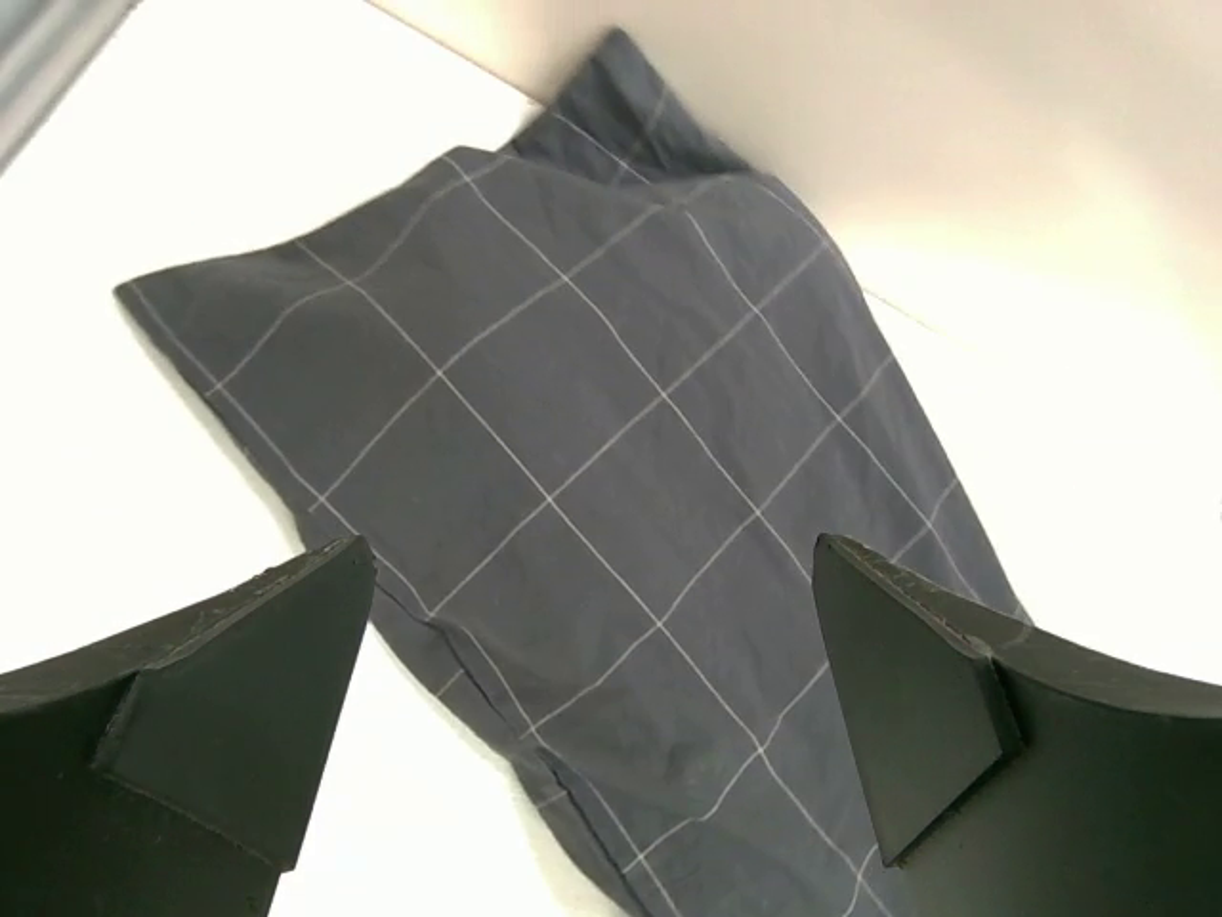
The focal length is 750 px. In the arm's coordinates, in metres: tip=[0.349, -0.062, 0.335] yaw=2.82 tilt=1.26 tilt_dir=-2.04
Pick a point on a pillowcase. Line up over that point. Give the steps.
Pillowcase: at (575, 480)
Spot straight below the gripper: (376, 666)
Gap right in the image ≈ 0.084 m
Gap up in the image ≈ 0.095 m
Image right, in the arm's axes = (cos(yaw), sin(yaw)) = (cos(2.82), sin(2.82)) = (-0.949, 0.316)
Image up, in the arm's axes = (-sin(yaw), cos(yaw)) = (-0.316, -0.949)
Move = gap right × image right + gap up × image up = 0.084 × (-0.949, 0.316) + 0.095 × (-0.316, -0.949) = (-0.110, -0.064) m
Target = tip + move = (0.349, -0.062) + (-0.110, -0.064) = (0.239, -0.126) m
Length of the move = √((-0.110)² + (-0.064)²) = 0.127 m
Lined up already (within 0.02 m)? 0.127 ≥ 0.02, so no
